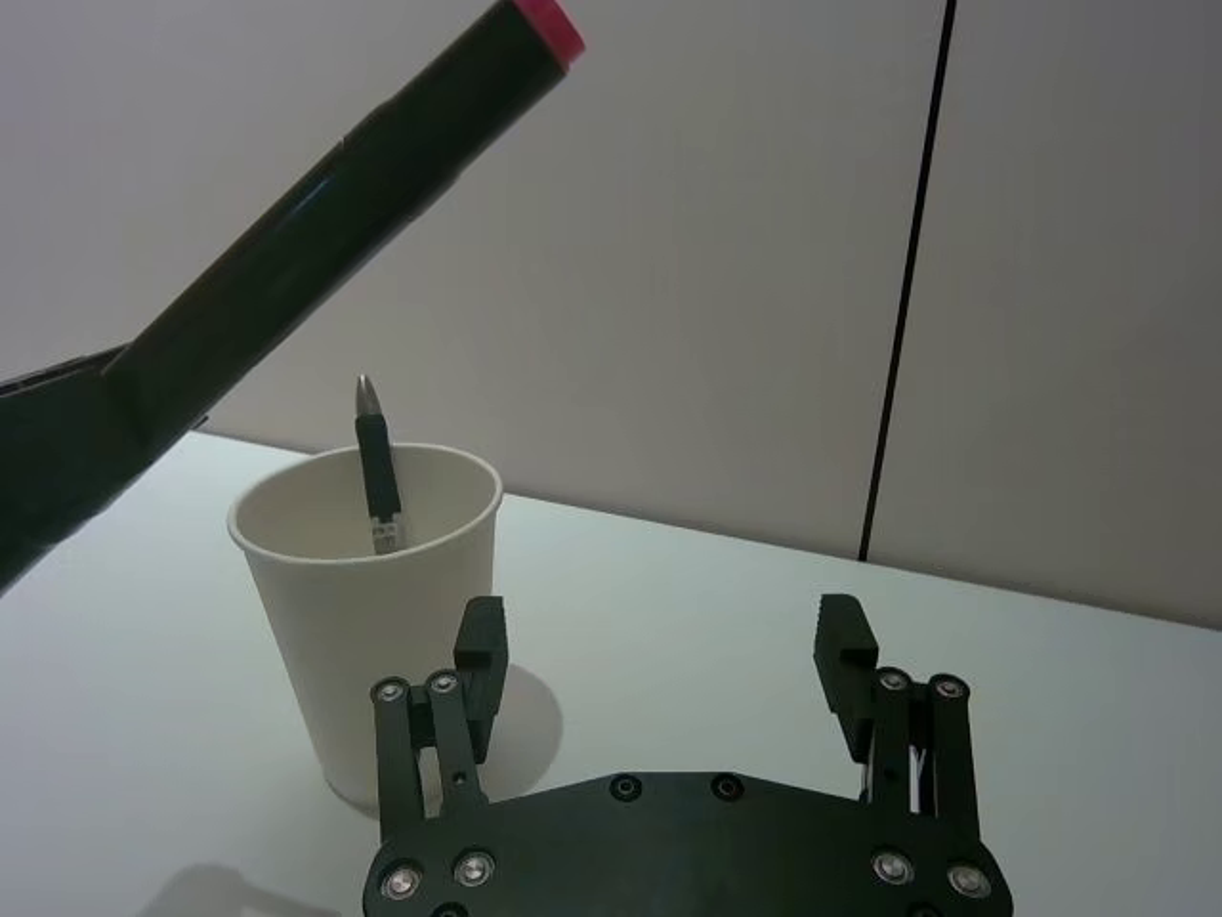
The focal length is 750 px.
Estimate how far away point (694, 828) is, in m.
0.12
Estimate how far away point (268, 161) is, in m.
0.48
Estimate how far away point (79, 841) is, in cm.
25.7
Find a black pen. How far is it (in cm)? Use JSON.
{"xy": [384, 501], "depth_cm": 28.0}
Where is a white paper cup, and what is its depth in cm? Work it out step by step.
Position in the image: (358, 616)
Edge pixels: (284, 655), (492, 574)
Size in the image = sqrt((492 - 284)^2 + (655 - 574)^2) = 223 px
True size: about 7.0 cm
Distance = focal length * true size / size in the image = 750 * 7.0 / 223 = 23.5 cm
